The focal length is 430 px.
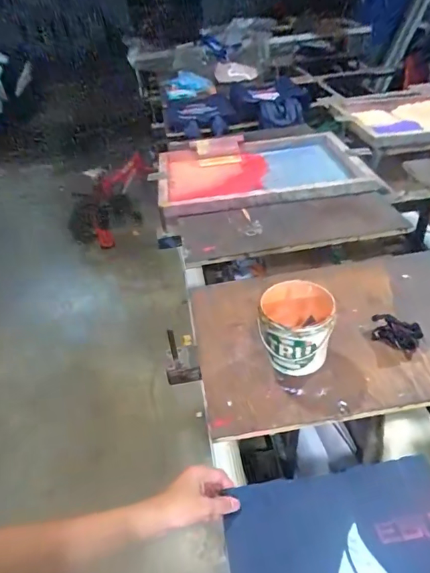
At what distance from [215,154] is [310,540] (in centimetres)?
139.2

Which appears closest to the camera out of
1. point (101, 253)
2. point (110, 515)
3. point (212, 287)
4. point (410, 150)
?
point (110, 515)

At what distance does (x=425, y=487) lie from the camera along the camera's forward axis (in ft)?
1.881

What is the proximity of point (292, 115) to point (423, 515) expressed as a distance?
2.123 m

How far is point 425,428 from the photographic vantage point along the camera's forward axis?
124.2 centimetres

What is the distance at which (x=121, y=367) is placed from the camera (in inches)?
92.34

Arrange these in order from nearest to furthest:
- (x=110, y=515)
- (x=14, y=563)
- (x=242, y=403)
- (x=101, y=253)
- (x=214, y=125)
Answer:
(x=14, y=563)
(x=110, y=515)
(x=242, y=403)
(x=214, y=125)
(x=101, y=253)

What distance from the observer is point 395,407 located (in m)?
0.711

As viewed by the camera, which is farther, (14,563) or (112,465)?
(112,465)

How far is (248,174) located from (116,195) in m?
1.493

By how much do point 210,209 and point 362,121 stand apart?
0.880m

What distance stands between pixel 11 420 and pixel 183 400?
36.96 inches

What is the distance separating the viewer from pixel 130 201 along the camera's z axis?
2.788 meters

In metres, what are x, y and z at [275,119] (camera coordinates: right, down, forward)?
(0.321, -0.886, 2.258)

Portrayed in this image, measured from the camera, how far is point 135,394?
2.271 m

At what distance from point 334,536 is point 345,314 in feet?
1.448

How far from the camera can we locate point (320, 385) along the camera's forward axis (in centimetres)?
74.1

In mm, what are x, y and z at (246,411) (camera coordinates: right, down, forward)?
(54, 214, 730)

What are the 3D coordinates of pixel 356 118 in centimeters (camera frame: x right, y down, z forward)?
(57.1, -68.1, 172.9)

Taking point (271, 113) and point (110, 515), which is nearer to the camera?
point (110, 515)

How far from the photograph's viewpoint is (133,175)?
9.033 ft

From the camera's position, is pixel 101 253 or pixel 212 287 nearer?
pixel 212 287

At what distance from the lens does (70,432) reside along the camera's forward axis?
2.294 meters
